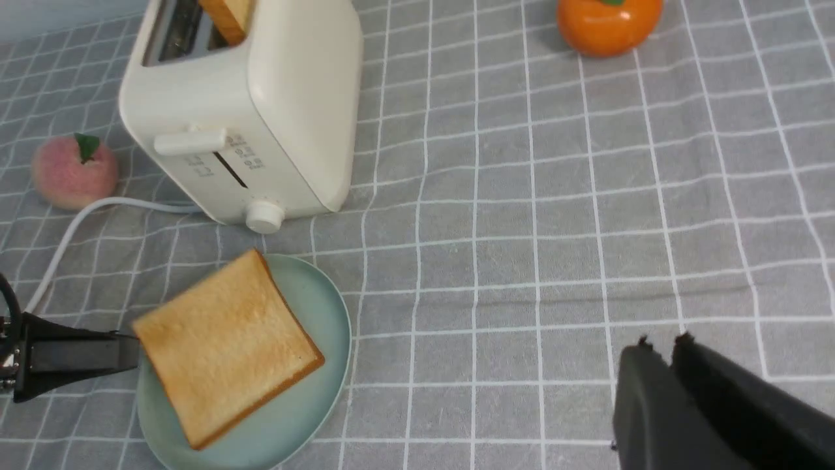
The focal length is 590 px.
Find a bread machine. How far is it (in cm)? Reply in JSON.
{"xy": [239, 113], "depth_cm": 40.8}
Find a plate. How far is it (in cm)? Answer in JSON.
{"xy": [271, 435], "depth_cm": 44.6}
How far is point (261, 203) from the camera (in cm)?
49.2
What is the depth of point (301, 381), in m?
0.462
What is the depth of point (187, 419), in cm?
43.9
